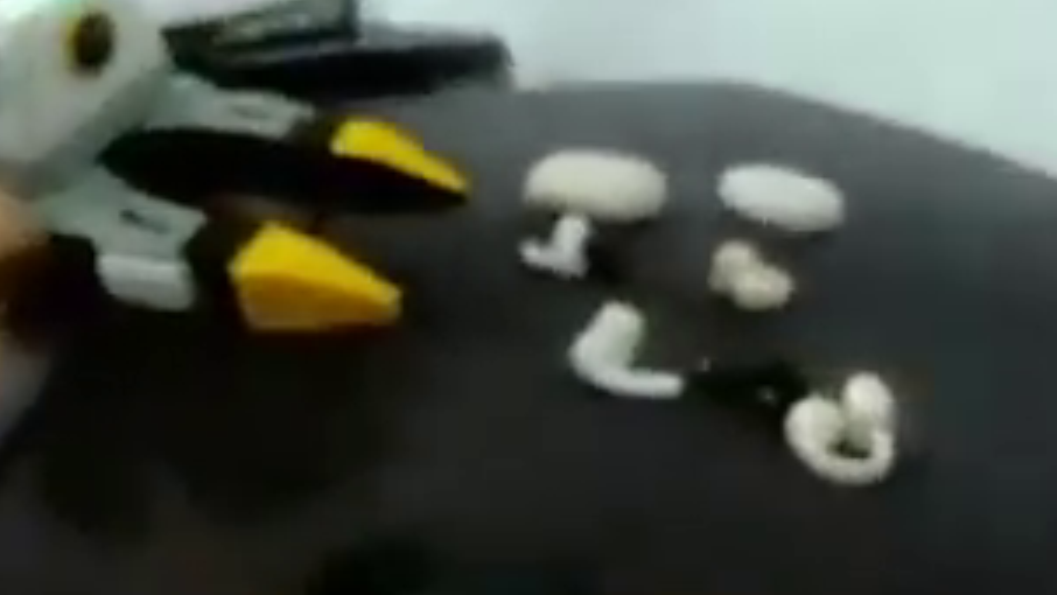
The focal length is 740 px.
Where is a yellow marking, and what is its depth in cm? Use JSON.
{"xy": [295, 281], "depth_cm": 21.2}
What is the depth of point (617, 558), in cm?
14.0
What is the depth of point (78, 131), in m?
0.233
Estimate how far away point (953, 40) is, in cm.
50.5
